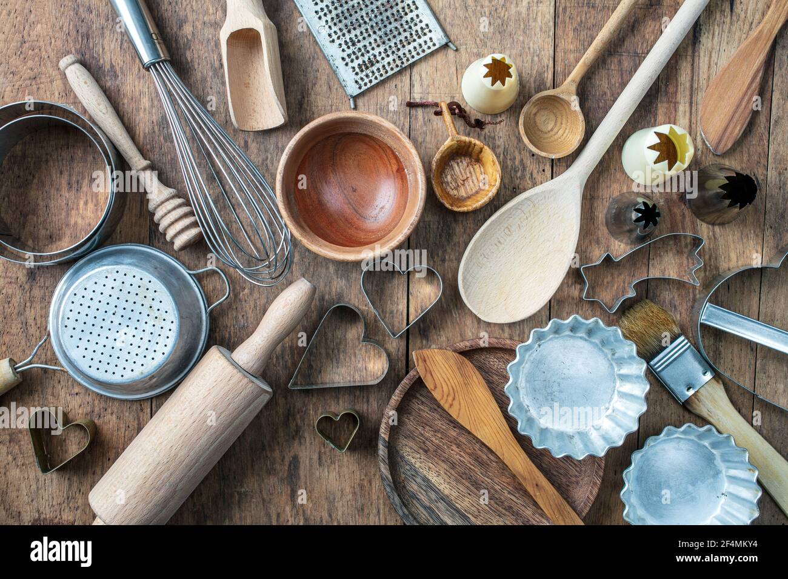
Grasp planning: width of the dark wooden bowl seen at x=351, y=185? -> 0.108m
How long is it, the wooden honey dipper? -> 0.164m
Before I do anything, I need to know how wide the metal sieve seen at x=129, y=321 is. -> 0.110m
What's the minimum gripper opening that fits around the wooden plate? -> 0.163m
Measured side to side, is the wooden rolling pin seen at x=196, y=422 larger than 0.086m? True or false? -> false
